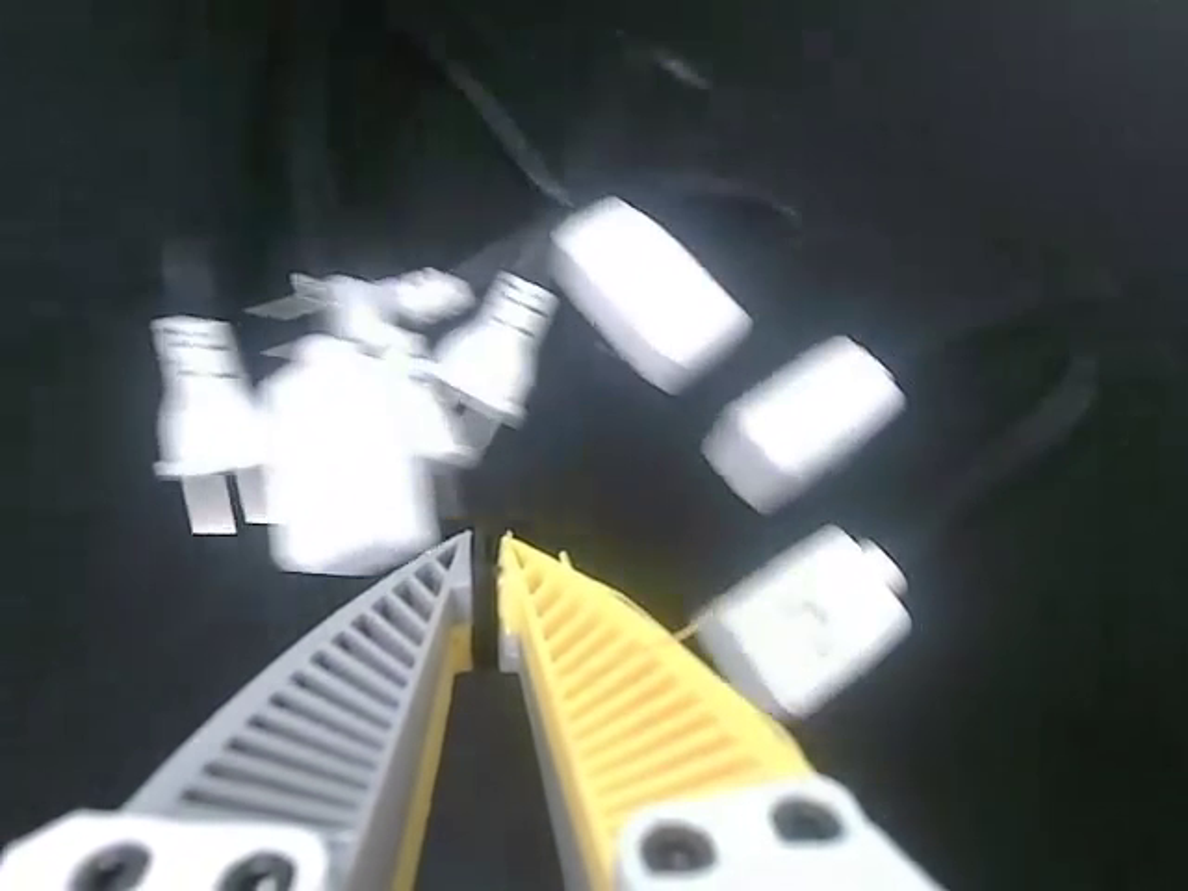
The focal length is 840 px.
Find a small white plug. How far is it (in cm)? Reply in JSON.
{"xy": [810, 416], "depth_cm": 22.4}
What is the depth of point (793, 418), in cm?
22.3
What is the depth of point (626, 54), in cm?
29.6
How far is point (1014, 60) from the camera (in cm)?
34.0
